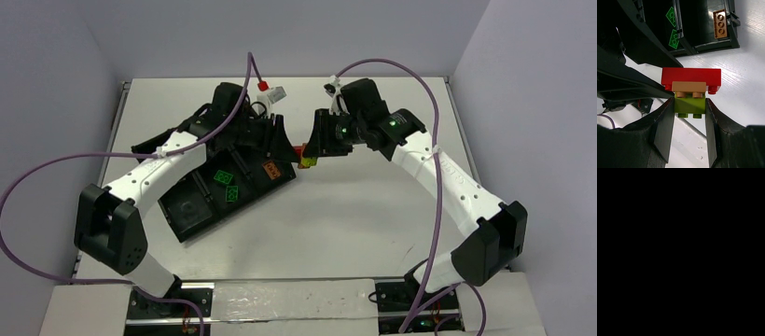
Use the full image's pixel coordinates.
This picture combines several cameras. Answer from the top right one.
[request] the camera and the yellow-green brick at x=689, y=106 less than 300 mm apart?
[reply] Yes
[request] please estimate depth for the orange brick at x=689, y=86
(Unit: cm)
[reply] I'd say 12.7 cm.
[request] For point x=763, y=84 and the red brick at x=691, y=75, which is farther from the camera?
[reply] The farther one is point x=763, y=84.
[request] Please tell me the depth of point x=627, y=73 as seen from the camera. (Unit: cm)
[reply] Estimated at 13.2 cm.
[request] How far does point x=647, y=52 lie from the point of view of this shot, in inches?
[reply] 6.8 in or so.
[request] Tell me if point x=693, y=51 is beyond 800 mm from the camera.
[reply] No
